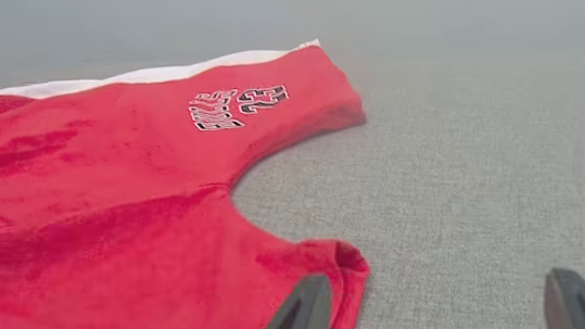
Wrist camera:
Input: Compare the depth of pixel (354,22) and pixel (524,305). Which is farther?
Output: pixel (354,22)
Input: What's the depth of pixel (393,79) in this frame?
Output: around 37.2 cm
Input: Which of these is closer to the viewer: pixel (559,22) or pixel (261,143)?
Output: pixel (261,143)
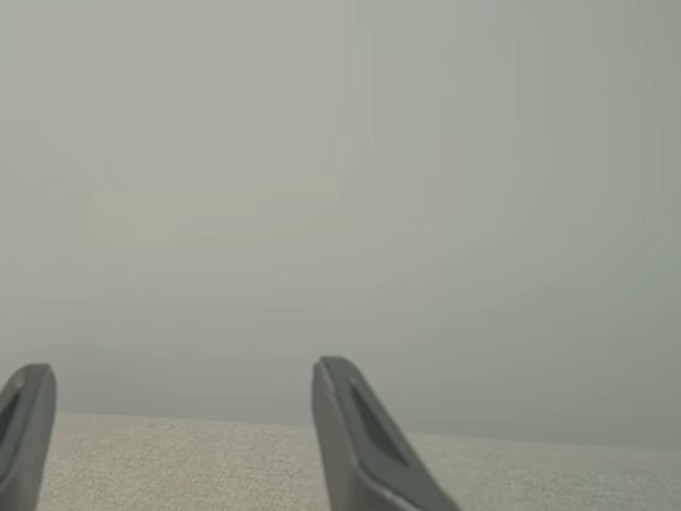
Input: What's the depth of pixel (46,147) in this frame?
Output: around 65.4 cm
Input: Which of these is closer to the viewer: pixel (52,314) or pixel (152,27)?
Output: pixel (152,27)
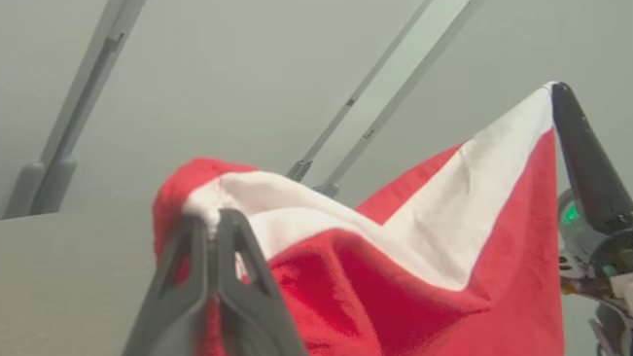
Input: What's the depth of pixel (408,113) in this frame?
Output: around 132.2 cm
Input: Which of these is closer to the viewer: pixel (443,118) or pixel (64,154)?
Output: pixel (64,154)
